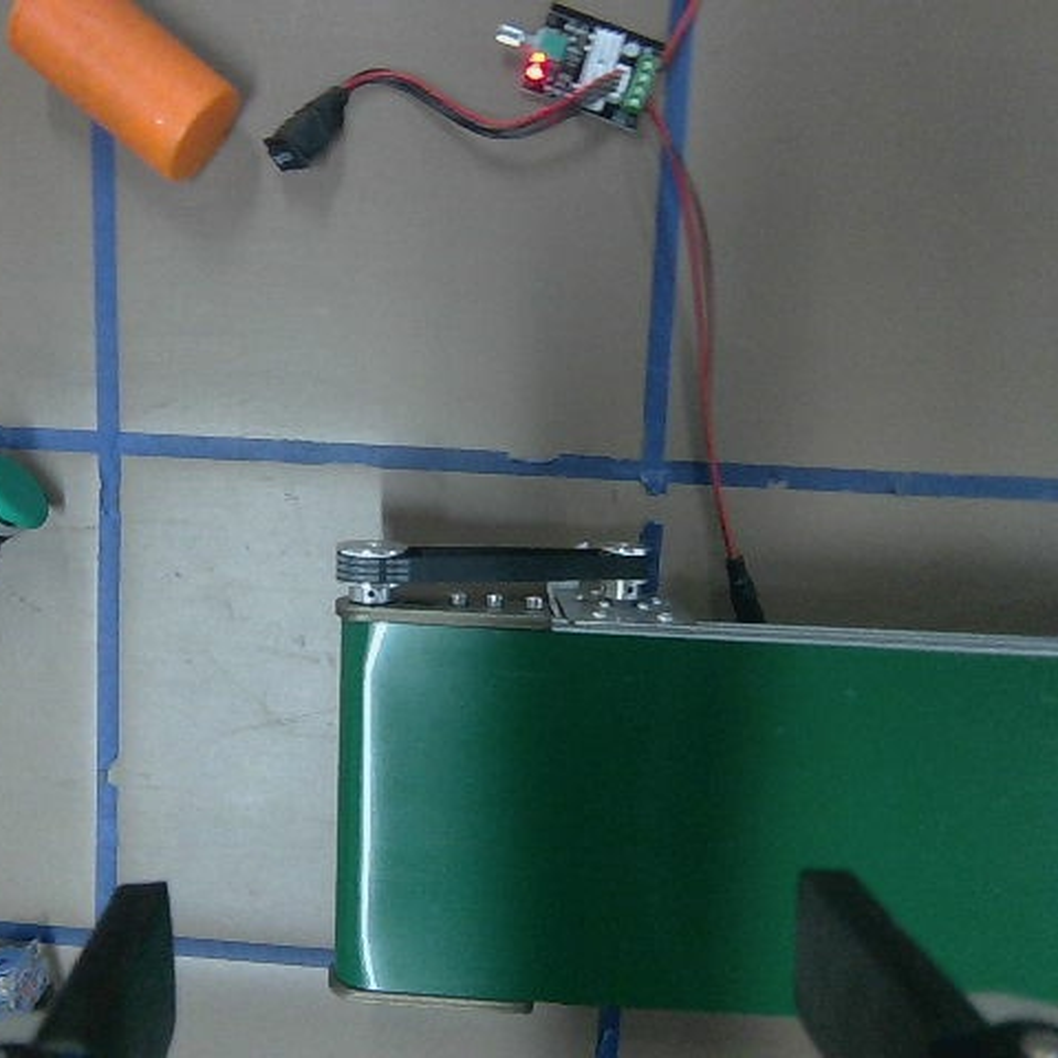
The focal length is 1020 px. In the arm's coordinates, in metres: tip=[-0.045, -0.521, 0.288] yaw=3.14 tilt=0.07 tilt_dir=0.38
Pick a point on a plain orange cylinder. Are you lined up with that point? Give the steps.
Plain orange cylinder: at (109, 56)
Spot straight below the gripper: (465, 604)
Offset right in the image ≈ -0.136 m
Offset up in the image ≈ 0.211 m
Image right, in the arm's axes = (cos(yaw), sin(yaw)) = (cos(3.14), sin(3.14)) = (-1.000, 0.002)
Image up, in the arm's axes = (-sin(yaw), cos(yaw)) = (-0.002, -1.000)
Move = offset right × image right + offset up × image up = -0.136 × (-1.000, 0.002) + 0.211 × (-0.002, -1.000) = (0.136, -0.211) m
New position = tip + move = (-0.045, -0.521) + (0.136, -0.211) = (0.091, -0.732) m
Length of the move = √(0.136² + (-0.211)²) = 0.251 m
Lined up (within 0.02 m)? 0.251 ≥ 0.02, so no
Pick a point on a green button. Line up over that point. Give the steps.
Green button: at (16, 497)
Spot straight below the gripper: (465, 604)
Offset right in the image ≈ -0.191 m
Offset up in the image ≈ 0.039 m
Image right, in the arm's axes = (cos(yaw), sin(yaw)) = (cos(3.14), sin(3.14)) = (-1.000, 0.002)
Image up, in the arm's axes = (-sin(yaw), cos(yaw)) = (-0.002, -1.000)
Move = offset right × image right + offset up × image up = -0.191 × (-1.000, 0.002) + 0.039 × (-0.002, -1.000) = (0.191, -0.039) m
New position = tip + move = (-0.045, -0.521) + (0.191, -0.039) = (0.146, -0.560) m
Length of the move = √(0.191² + (-0.039)²) = 0.195 m
Lined up before moving (within 0.02 m)? 0.195 ≥ 0.02, so no
